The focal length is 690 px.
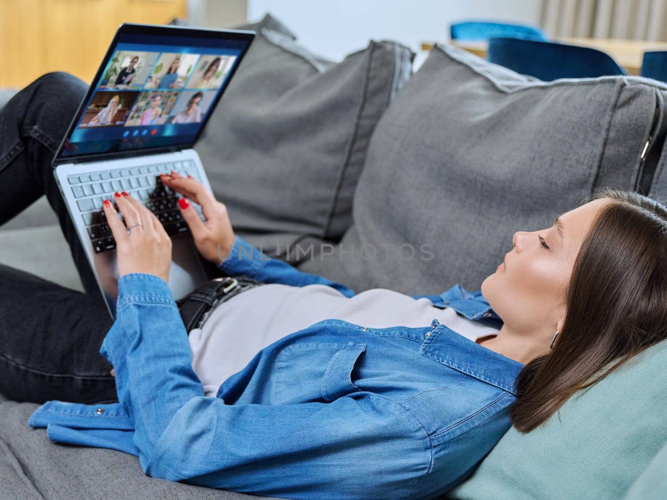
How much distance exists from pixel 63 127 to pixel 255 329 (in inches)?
18.9

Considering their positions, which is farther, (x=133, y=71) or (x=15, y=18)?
(x=15, y=18)

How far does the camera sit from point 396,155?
1.24m

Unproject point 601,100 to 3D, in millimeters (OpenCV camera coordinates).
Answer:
(377, -210, 971)

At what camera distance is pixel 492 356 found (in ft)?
2.64

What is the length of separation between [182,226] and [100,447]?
0.43m

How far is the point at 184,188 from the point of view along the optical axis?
3.84ft

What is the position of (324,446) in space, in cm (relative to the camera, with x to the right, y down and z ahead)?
(-1, 20, 71)

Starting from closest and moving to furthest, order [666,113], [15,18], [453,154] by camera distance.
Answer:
[666,113] < [453,154] < [15,18]

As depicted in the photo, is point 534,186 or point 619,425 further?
point 534,186

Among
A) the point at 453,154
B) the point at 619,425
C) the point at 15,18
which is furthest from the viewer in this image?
the point at 15,18

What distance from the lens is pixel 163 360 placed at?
848 millimetres

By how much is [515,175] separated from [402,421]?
0.47m

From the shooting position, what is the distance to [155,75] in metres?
1.09

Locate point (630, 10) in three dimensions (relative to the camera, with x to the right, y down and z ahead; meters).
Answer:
(1.81, -1.47, 4.22)

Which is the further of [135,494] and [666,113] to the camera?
[666,113]

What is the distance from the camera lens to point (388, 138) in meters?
1.27

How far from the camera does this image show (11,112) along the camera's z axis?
1.15 m

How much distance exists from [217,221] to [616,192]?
2.08 ft

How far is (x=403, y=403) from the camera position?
721 mm

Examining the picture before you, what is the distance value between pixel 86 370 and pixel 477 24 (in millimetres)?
2757

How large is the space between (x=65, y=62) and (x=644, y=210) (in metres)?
3.73

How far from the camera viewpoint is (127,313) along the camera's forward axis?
2.90 ft
